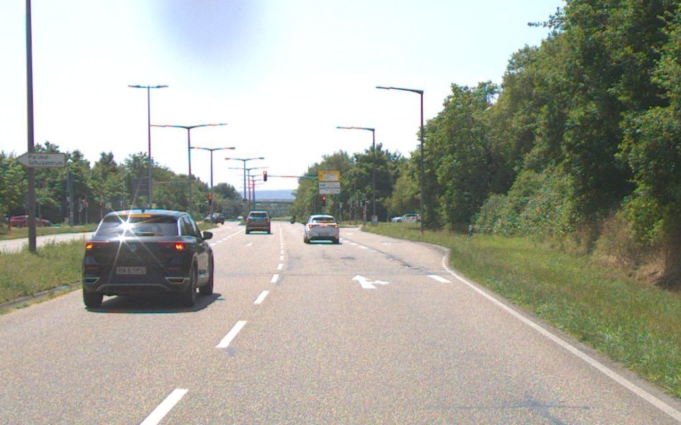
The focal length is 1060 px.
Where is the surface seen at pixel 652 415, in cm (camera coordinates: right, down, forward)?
(236, 147, 794)

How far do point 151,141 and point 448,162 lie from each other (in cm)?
2139

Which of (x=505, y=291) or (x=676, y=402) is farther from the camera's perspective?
(x=505, y=291)

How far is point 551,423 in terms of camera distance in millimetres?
7744

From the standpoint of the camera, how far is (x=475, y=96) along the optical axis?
77.4m

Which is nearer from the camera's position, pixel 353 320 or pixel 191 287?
pixel 353 320

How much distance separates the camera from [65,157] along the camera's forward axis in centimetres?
3397

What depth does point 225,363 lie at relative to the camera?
1084 centimetres

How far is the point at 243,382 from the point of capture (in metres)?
9.80

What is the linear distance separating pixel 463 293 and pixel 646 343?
9334mm

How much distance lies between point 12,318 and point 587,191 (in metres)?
30.9

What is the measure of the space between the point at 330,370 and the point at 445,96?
70.1m

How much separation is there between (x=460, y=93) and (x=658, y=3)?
186 feet

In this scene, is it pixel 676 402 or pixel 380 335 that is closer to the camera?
pixel 676 402

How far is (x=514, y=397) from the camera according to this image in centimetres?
889

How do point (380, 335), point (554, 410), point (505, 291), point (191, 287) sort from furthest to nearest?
point (505, 291), point (191, 287), point (380, 335), point (554, 410)

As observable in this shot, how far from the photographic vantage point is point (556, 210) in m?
49.4

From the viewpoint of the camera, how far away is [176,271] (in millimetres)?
16516

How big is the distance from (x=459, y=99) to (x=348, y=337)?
219 ft

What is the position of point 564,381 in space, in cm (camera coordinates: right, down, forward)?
(202, 146, 951)

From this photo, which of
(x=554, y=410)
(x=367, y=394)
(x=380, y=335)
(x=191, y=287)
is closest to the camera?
(x=554, y=410)

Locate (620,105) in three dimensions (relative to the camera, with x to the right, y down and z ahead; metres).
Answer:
(6.61, -2.41, 24.75)

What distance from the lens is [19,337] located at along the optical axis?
1329 centimetres
